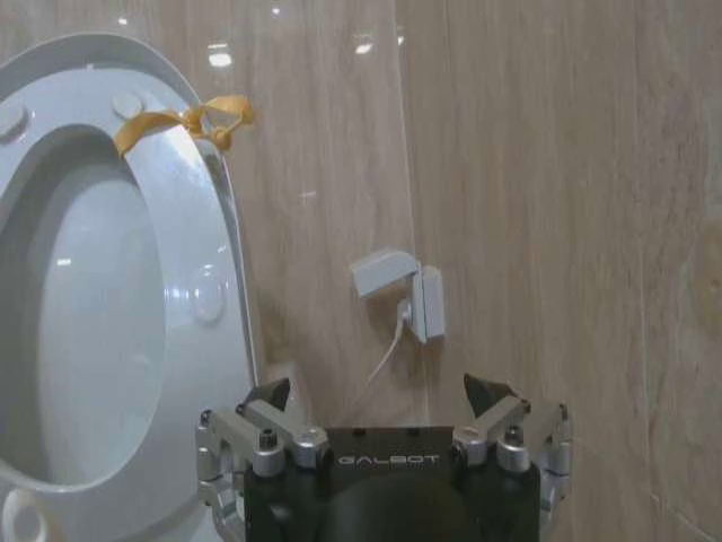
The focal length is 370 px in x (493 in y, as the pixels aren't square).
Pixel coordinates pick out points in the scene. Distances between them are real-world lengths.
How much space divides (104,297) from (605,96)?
1.808 feet

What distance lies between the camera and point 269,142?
0.763 meters

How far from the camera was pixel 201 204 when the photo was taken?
1.373 feet

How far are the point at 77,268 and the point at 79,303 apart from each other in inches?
1.30

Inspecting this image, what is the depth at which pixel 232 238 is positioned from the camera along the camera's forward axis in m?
0.412

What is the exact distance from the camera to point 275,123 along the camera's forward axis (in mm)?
763

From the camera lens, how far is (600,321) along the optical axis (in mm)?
294

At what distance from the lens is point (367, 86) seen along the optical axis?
0.783 meters

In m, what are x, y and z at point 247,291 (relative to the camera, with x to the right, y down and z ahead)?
(-0.133, 0.014, 0.407)

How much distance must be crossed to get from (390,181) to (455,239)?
260mm

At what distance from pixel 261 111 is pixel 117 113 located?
348 mm

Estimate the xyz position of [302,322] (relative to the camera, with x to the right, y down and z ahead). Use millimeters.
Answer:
(-139, 76, 796)

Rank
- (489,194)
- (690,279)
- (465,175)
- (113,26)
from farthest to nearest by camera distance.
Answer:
(113,26)
(465,175)
(489,194)
(690,279)

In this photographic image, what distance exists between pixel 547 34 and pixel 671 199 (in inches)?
6.41

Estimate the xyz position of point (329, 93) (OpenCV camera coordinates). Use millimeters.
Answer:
(-78, -288, 774)

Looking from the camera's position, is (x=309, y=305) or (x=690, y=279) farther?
(x=309, y=305)

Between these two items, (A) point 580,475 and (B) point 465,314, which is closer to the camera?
(A) point 580,475

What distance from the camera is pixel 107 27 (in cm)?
70.0

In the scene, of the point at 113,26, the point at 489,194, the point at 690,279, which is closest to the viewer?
the point at 690,279

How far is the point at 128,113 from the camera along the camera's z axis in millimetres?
433

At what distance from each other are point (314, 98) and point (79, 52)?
40.1 cm

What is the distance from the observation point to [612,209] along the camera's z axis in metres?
0.274

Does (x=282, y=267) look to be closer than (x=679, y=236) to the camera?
No
